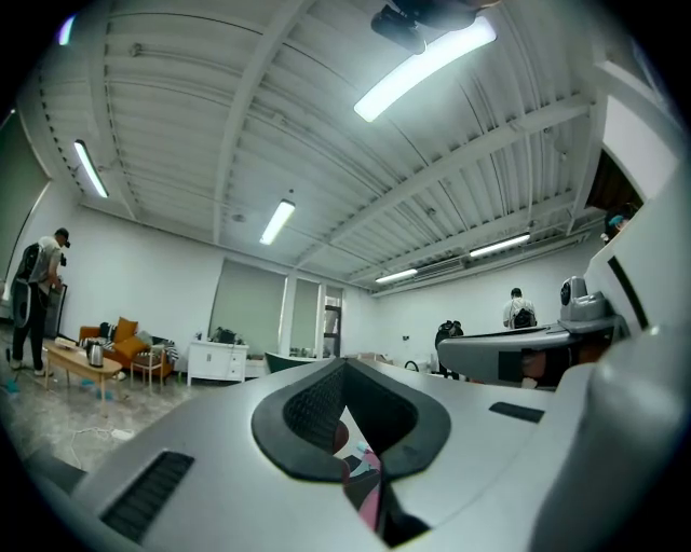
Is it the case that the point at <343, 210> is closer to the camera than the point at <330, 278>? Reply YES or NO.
YES

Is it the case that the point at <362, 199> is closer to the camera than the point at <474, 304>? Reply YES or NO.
YES

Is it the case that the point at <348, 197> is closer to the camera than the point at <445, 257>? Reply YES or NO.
YES

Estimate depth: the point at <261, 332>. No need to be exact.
11ft

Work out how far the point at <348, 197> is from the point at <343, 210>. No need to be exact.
1ft

